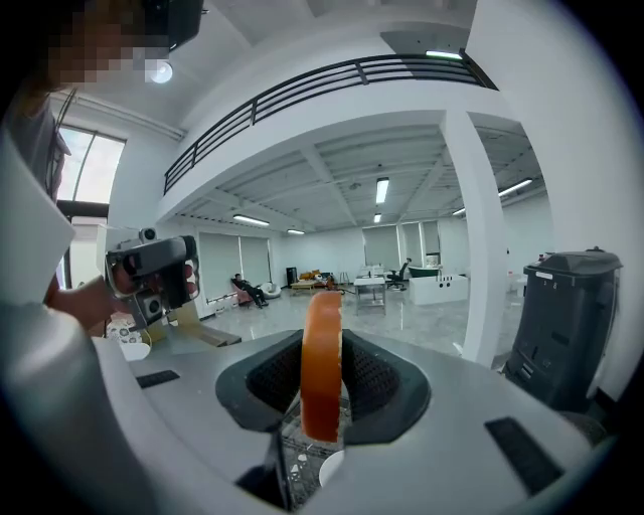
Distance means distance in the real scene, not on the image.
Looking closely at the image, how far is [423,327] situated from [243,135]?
4.13 meters

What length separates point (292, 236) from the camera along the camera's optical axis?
620.4 centimetres

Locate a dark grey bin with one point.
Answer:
(566, 323)

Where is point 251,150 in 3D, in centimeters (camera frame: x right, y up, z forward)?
(-79.5, 116.6, 137.0)

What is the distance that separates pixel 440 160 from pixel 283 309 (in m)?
5.04

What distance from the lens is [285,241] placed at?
629.5 cm

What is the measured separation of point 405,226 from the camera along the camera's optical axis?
5396 millimetres

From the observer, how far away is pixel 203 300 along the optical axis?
3479mm

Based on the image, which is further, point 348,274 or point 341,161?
point 348,274

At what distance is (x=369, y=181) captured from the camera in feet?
9.06

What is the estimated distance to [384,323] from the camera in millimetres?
2895

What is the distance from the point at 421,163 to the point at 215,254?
567.7 centimetres

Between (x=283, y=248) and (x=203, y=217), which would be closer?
(x=203, y=217)

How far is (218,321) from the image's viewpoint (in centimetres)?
337.4

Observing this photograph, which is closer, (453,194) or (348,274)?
(453,194)

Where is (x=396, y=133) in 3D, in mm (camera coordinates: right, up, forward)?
(915, 1531, 1459)

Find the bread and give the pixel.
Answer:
(323, 363)

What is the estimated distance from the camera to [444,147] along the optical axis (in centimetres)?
157.1

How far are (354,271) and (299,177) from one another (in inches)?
164.63
